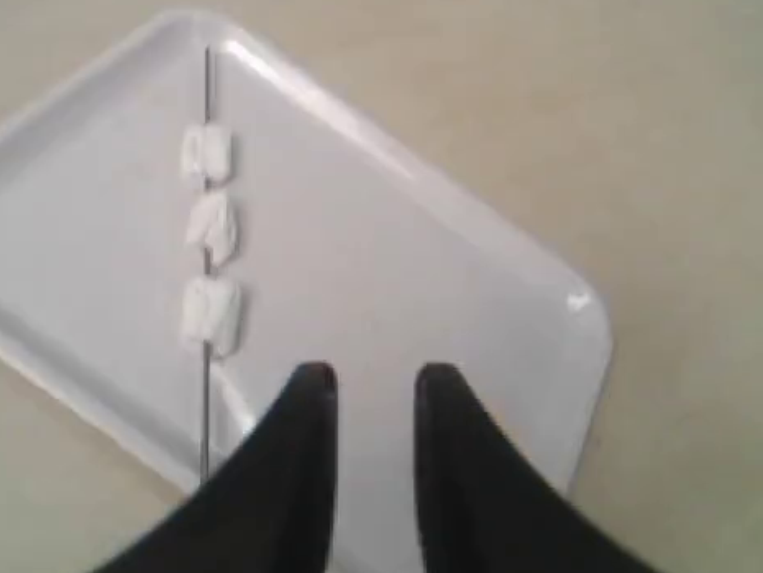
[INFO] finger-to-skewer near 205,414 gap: 18.1 centimeters.
